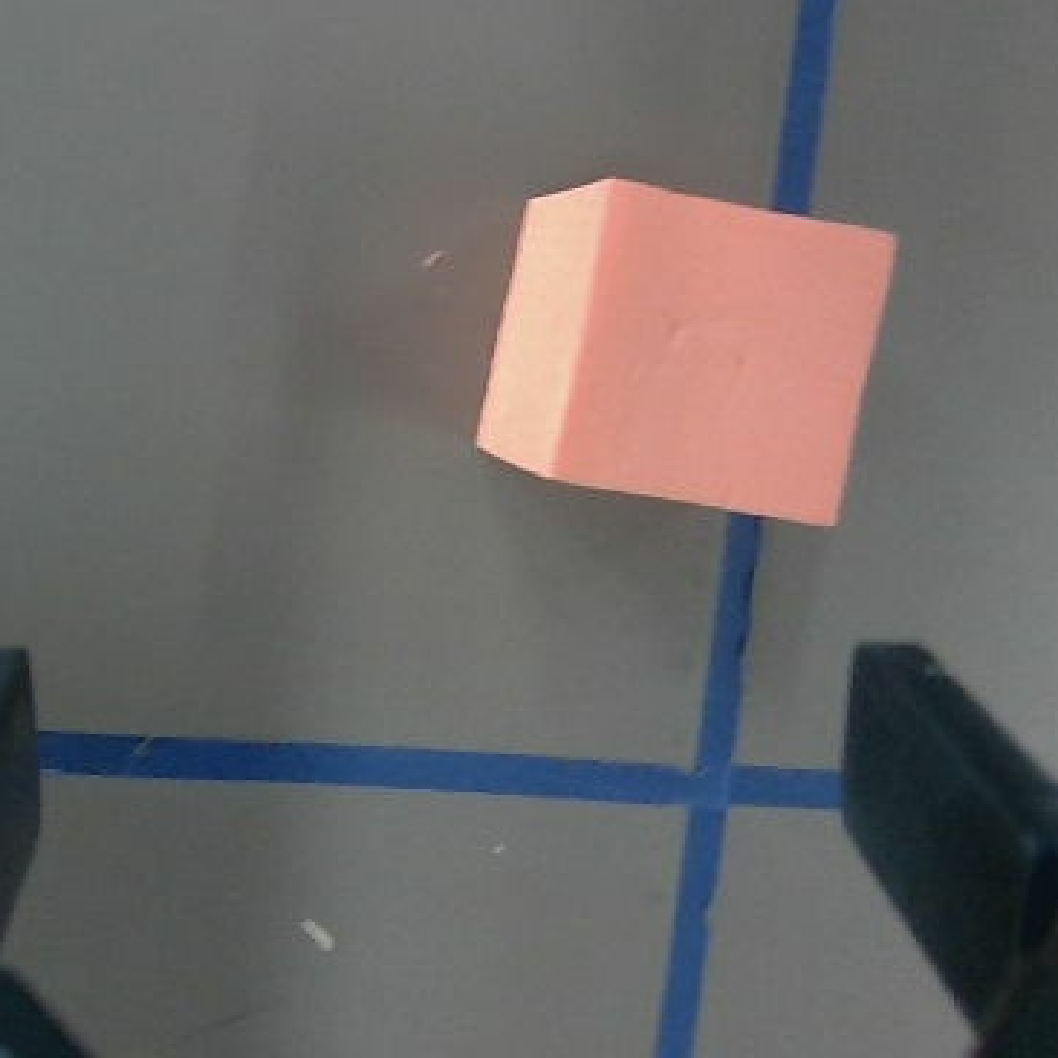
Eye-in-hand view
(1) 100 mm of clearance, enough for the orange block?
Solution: yes
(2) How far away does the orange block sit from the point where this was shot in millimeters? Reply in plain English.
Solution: It's roughly 265 mm from the lens.
